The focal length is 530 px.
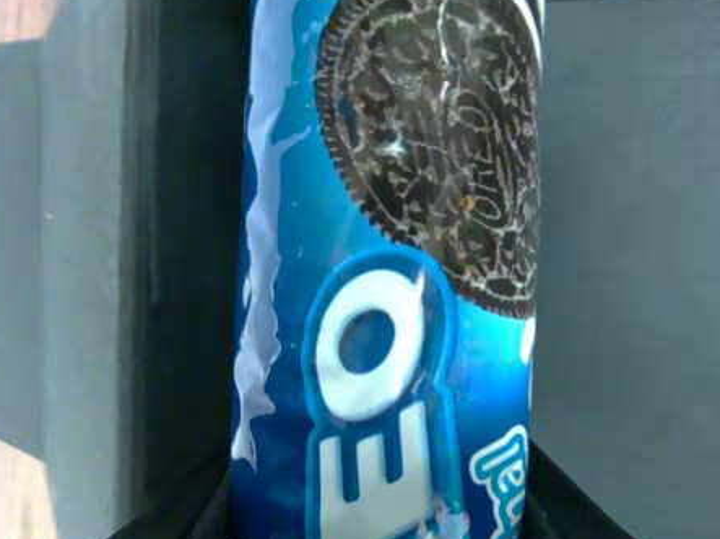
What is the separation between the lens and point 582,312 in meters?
0.138

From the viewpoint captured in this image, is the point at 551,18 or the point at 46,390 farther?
the point at 46,390

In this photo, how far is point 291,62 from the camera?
61 mm

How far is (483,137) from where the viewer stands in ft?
0.208

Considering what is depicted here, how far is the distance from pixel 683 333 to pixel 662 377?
0.012 m

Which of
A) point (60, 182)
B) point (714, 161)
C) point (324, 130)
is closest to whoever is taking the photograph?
point (324, 130)

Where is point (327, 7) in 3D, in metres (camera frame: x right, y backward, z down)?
(-0.004, -0.060, -0.030)

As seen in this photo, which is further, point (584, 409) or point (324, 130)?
point (584, 409)

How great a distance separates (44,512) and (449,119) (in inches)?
11.93

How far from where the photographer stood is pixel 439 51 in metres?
0.062

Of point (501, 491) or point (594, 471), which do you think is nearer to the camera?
point (501, 491)

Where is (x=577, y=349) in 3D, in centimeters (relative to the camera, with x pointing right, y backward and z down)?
(5.8, -13.9, 2.1)

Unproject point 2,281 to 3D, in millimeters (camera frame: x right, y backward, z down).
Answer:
(-183, -272, 6)

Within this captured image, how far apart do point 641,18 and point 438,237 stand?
0.105 meters

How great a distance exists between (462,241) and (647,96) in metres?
0.095

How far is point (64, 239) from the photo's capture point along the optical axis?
0.242 metres

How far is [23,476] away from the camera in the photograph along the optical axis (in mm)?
276

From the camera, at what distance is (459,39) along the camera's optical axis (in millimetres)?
62

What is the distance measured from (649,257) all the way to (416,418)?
0.097m

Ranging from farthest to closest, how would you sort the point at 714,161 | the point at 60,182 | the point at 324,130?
the point at 60,182
the point at 714,161
the point at 324,130

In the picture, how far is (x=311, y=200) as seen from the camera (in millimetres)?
61

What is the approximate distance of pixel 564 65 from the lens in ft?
0.444

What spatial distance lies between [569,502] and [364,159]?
0.162 ft
